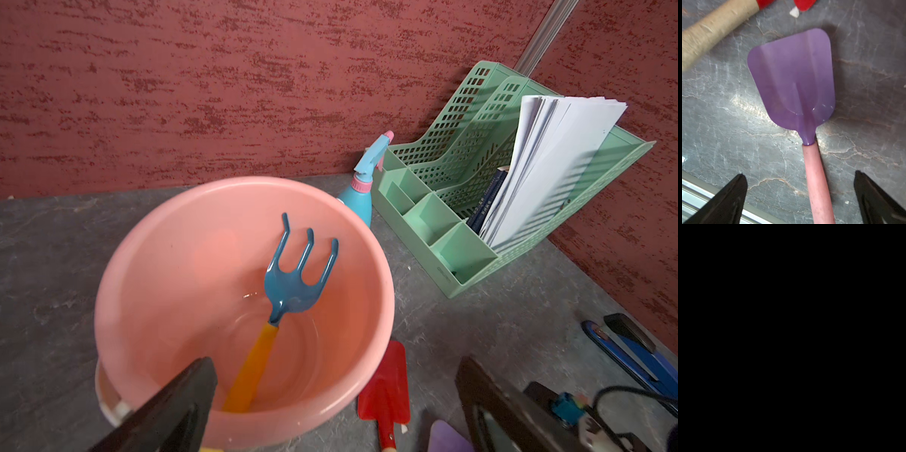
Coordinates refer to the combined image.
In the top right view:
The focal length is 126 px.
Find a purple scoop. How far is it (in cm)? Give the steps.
Pixel: (792, 81)
Opposite edges: (783, 38), (815, 133)
Span in the image = √((815 − 783)² + (133 − 38)²) = 100 px
True span ≈ 9.3 cm
Distance from the camera = focal length × true span / span in the image = 126 × 9.3 / 100 = 11.7 cm
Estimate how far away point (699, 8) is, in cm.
12.6
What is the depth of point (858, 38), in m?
0.12
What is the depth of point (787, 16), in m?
0.12
